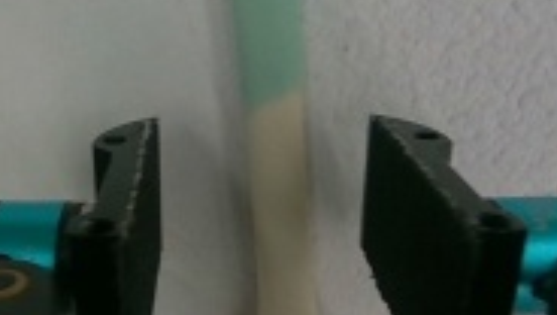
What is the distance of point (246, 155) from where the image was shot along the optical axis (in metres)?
0.111

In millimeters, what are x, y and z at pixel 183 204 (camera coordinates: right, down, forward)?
(-17, 8, 112)

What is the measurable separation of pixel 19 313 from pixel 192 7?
61 millimetres

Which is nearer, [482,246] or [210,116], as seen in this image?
[482,246]

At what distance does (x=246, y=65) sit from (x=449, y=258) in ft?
0.163

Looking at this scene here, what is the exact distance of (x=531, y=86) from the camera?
0.372 feet

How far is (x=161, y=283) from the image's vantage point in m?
0.114

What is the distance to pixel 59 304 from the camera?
70 millimetres

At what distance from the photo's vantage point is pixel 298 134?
11.0 centimetres

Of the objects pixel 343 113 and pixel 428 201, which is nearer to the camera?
pixel 428 201

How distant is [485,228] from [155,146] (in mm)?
56

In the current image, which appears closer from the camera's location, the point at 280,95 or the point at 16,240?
the point at 16,240

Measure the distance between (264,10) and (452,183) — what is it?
0.148 feet

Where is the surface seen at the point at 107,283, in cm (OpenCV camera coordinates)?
(-1.8, 1.3, 6.6)

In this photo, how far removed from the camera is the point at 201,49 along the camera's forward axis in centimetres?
10.8

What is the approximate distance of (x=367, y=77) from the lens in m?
0.111

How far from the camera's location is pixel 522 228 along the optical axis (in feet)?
0.221

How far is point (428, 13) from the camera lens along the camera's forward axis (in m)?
0.110

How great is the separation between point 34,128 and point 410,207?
63 millimetres

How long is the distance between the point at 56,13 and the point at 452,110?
0.067 m

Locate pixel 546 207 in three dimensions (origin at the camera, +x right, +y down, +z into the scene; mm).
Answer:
(31, 6, 81)
